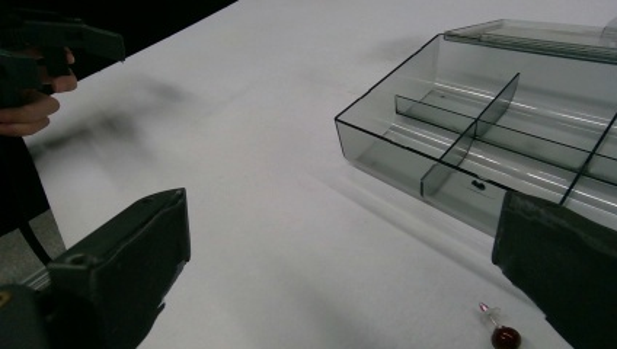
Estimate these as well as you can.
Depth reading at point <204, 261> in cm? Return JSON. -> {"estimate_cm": 20.2}
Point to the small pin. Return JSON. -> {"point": [502, 332]}
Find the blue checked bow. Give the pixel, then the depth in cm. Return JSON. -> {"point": null, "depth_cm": null}
